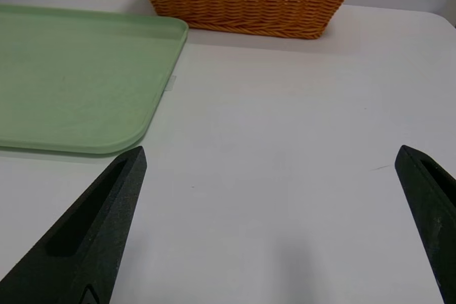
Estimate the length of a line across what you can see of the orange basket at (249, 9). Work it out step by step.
Physical size ≈ 23.1 cm
Opposite edges: (156, 12), (334, 12)
Size in pixels = 334 - 156 = 178 px
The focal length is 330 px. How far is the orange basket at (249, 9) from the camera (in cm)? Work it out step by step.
Distance from the camera = focal length * physical size / size in pixels = 330 * 23.1 / 178 = 42.8 cm
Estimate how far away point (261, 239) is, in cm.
21.3
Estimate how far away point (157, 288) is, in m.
0.19
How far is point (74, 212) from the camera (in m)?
0.08
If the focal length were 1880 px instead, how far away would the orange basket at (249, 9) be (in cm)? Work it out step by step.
Distance from the camera = focal length * physical size / size in pixels = 1880 * 23.1 / 178 = 244.0 cm
